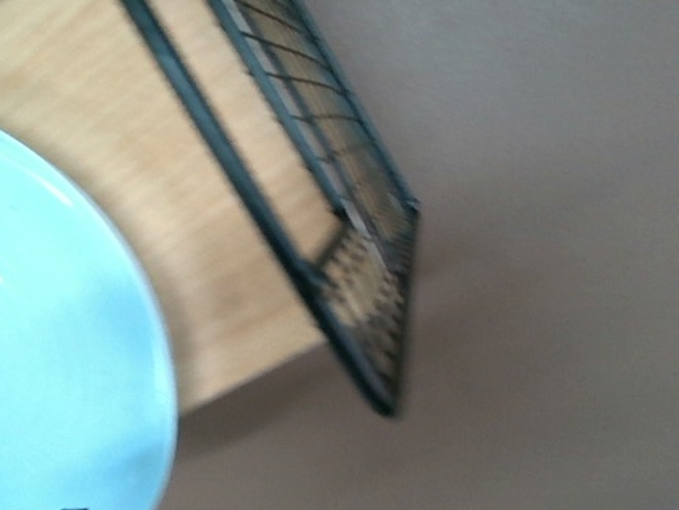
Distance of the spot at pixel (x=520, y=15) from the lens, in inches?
12.6in
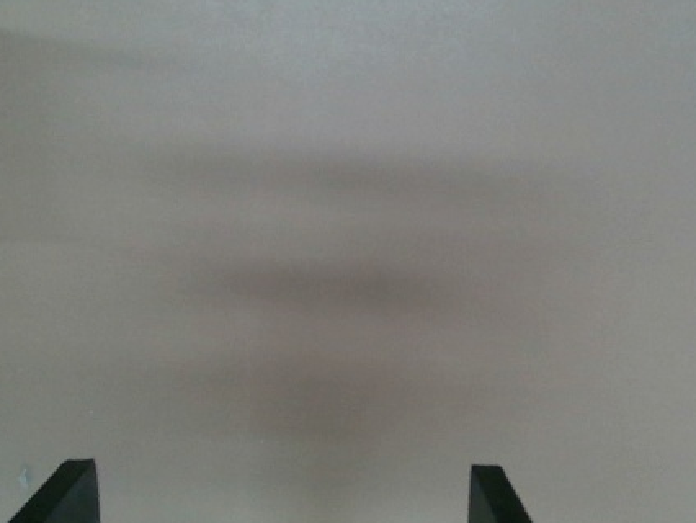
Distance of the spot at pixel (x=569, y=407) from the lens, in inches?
24.5in
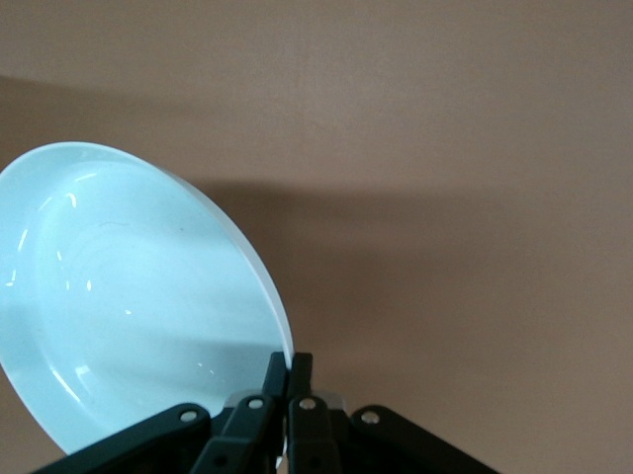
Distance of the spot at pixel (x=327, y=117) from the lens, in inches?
13.4in
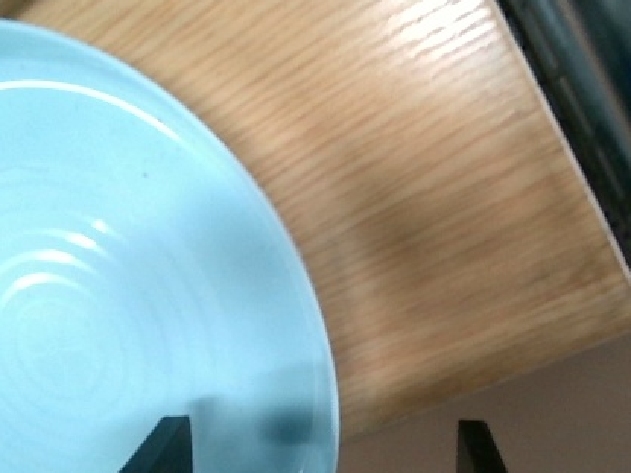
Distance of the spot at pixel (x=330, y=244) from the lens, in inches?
6.0in
